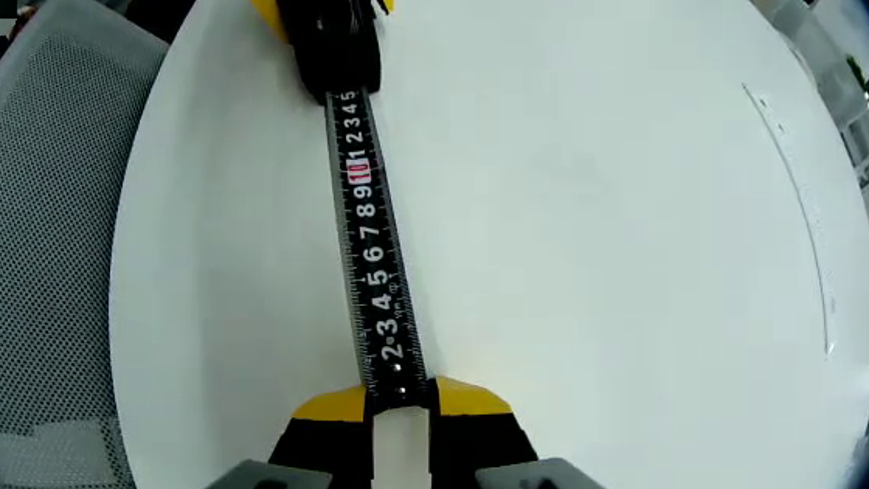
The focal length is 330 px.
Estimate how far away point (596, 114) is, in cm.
16.3
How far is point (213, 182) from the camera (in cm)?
16.6
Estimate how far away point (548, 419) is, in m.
0.115
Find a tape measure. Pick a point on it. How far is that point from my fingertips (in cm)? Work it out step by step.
Where the fingertips would meet: at (414, 380), depth ≈ 12.5 cm
Tape measure: at (385, 328), depth ≈ 12.2 cm
Forward = object depth − fingertip depth = 12.2 − 12.5 = -0.3 cm
Right of the fingertips ≈ -1.1 cm
Down from the fingertips ≈ -2.4 cm
Total distance = √(forward² + right² + down²) = √((-0.3)² + (-1.1)² + (-2.4)²) = 2.7 cm
